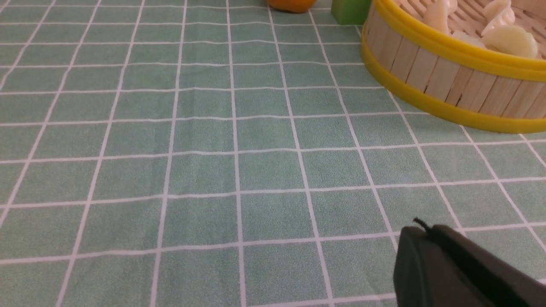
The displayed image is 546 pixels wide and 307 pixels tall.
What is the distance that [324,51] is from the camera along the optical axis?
0.40m

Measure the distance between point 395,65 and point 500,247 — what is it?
0.17 metres

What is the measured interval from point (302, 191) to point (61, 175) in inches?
6.45

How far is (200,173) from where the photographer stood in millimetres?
270

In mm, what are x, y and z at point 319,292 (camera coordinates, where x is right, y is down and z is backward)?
(25, 75, -215)

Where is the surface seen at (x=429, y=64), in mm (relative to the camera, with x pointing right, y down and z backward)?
(125, -77, -315)

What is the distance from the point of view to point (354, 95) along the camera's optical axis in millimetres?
348

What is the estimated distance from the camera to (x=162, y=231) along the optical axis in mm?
236

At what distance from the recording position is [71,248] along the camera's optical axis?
22.4cm

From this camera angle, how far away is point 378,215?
25.5 cm

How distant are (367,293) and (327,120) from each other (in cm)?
15.1

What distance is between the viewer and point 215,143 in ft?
0.96

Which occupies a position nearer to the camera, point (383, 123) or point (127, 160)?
point (127, 160)

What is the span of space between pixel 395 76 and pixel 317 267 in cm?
20.0

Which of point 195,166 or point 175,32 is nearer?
point 195,166

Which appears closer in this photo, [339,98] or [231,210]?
[231,210]

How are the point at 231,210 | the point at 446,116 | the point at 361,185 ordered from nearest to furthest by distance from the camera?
1. the point at 231,210
2. the point at 361,185
3. the point at 446,116

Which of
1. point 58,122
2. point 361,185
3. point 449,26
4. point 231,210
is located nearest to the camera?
point 231,210

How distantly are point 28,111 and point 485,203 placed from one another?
349 mm

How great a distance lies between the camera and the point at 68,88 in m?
0.33

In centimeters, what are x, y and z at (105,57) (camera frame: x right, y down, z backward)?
(-16.0, -9.5, -36.4)

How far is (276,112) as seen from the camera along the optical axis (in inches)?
12.73

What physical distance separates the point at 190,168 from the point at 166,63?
13.7cm
